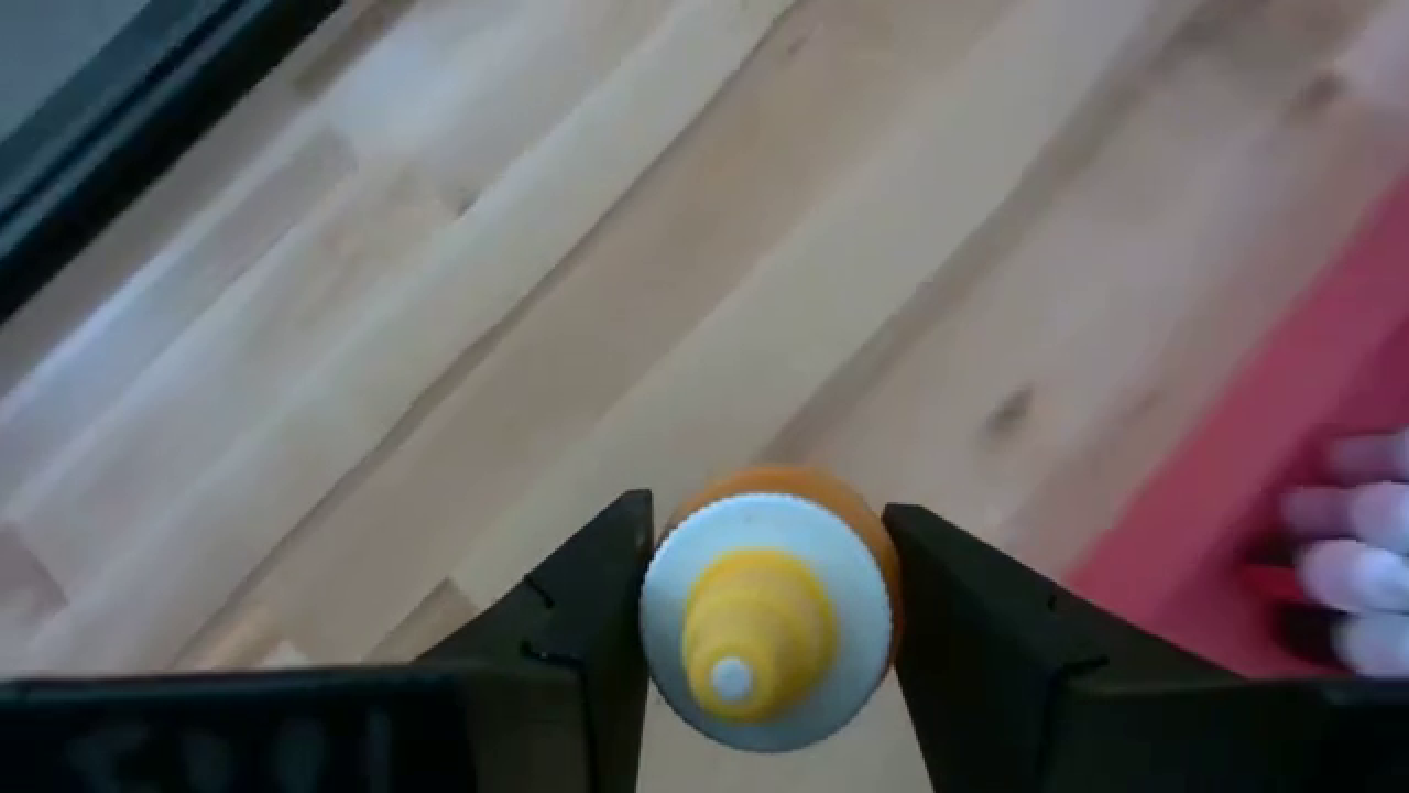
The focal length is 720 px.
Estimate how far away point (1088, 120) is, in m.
0.242
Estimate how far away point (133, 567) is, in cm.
23.9
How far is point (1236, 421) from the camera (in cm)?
21.6
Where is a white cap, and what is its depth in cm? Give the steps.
Location: (1352, 573)
Edges: (1352, 540), (1352, 611)
Apparent size = 611 − 540 = 71 px
Physical size ≈ 1.7 cm
Depth = focal length × physical size / apparent size = 720 × 1.7 / 71 = 17.2 cm
